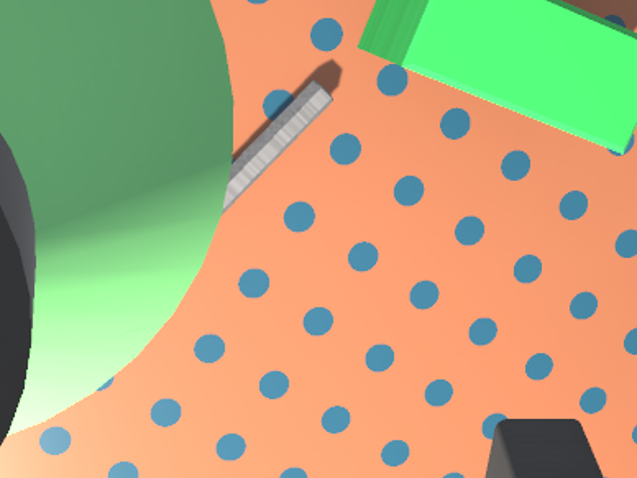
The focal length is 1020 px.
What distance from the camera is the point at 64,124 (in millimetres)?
74

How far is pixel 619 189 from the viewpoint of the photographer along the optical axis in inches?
9.57

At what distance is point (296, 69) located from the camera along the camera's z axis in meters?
0.215

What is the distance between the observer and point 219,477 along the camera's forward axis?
0.240 metres

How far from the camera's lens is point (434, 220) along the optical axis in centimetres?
23.4

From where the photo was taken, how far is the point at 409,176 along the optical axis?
229mm

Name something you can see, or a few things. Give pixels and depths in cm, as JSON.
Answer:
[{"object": "block", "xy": [513, 46], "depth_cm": 19.2}]

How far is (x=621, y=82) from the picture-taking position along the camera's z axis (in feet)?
0.655

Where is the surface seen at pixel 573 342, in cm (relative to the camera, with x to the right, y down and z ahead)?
(6.1, 2.5, 25.3)

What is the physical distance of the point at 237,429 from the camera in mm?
238
